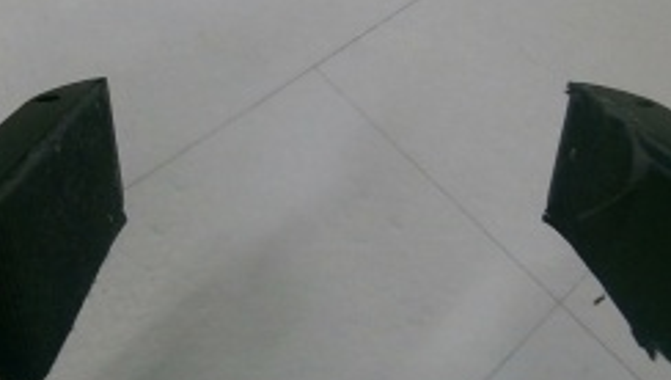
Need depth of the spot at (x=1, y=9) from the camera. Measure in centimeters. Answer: The spot at (x=1, y=9) sits about 17.2 centimeters away.
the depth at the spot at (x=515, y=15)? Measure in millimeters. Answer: 194 millimeters or so.
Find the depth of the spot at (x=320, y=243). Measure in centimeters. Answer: Roughly 15.3 centimeters.
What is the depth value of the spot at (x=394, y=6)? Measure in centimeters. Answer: Looks like 19.1 centimeters.
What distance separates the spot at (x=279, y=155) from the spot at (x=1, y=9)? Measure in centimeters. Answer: Looks like 9.8 centimeters.
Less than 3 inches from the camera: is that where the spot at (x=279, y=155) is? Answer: No
